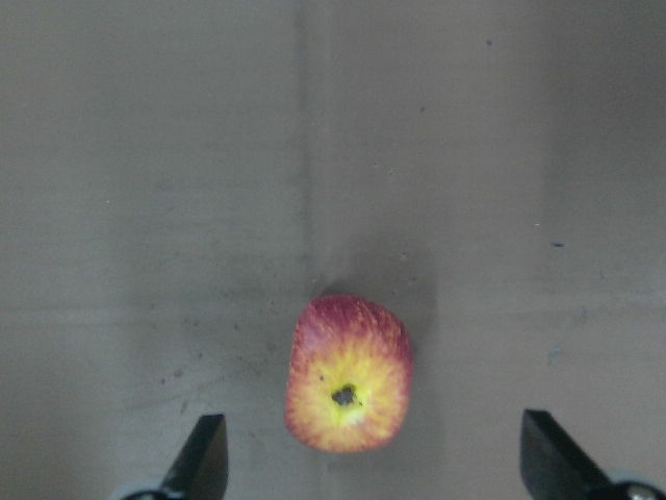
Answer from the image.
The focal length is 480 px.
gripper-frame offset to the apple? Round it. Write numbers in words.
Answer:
One centimetre to the left, one centimetre up, four centimetres forward
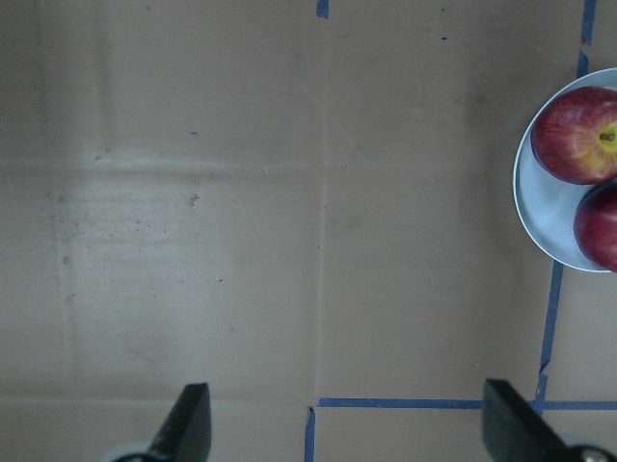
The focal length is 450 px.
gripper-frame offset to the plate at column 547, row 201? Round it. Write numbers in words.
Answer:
Twenty-one centimetres to the right, six centimetres up, twenty-six centimetres forward
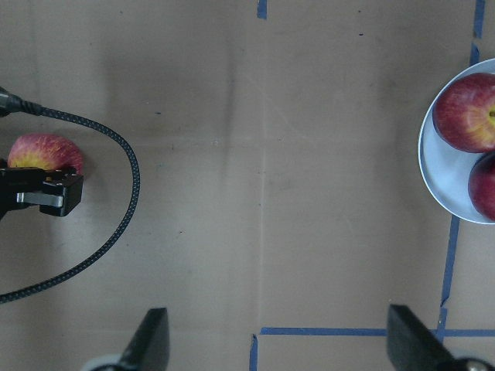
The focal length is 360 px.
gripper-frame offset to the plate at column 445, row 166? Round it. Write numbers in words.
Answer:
Twenty-one centimetres to the right, six centimetres up, twenty-six centimetres forward
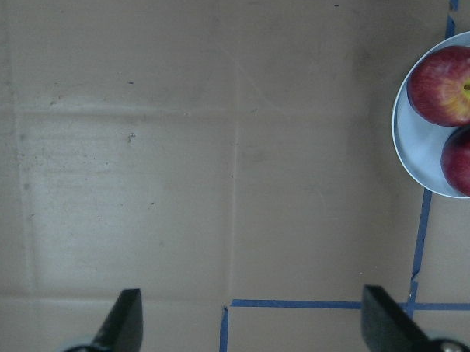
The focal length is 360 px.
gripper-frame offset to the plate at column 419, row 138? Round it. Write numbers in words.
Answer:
Twenty-one centimetres to the right, seven centimetres up, twenty-six centimetres forward
